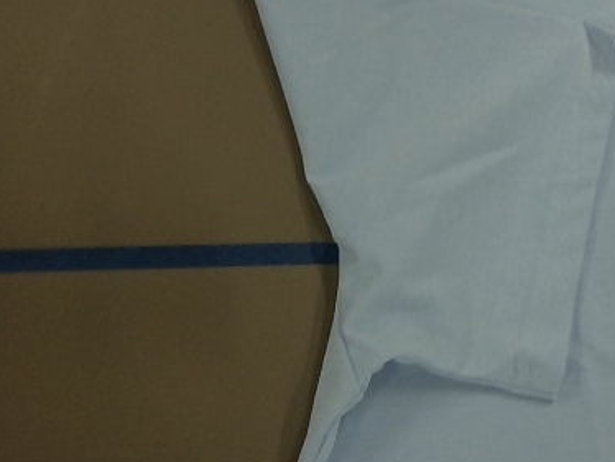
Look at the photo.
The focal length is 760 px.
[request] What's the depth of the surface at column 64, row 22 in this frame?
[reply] I'd say 0.357 m.
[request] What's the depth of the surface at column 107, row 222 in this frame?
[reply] I'd say 0.336 m.
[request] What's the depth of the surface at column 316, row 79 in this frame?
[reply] I'd say 0.349 m.
